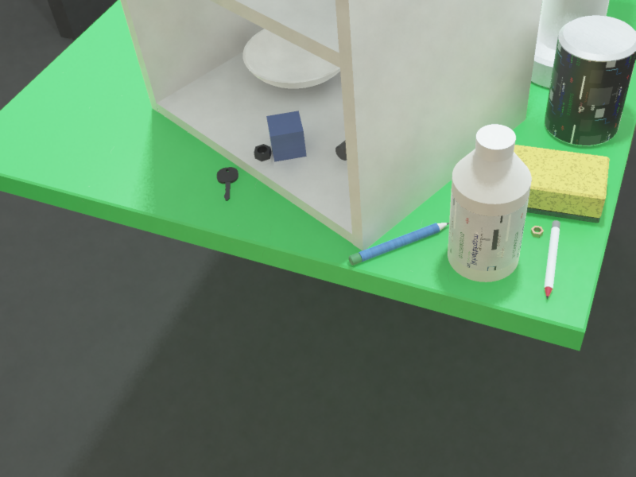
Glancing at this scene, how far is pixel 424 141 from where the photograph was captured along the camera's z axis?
2.309 feet

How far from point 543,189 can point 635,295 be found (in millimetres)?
808

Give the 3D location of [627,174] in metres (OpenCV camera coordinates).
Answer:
(0.644, -0.133, 1.629)

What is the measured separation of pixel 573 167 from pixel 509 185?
0.475ft

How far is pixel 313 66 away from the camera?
901mm

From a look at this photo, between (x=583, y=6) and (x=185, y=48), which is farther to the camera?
(x=185, y=48)

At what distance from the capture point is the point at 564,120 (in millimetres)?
780

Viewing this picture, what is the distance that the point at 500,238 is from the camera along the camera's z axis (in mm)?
648

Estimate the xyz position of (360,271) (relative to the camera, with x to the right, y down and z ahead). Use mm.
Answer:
(39, 30, 710)

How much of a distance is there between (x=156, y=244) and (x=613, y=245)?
2.964ft

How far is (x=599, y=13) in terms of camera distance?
81.9 cm

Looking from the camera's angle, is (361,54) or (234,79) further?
(234,79)

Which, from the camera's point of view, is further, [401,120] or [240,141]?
[240,141]

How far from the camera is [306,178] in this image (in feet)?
2.554

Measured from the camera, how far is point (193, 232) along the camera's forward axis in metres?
0.772

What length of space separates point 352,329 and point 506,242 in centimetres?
78.6

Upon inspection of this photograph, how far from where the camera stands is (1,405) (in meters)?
1.367
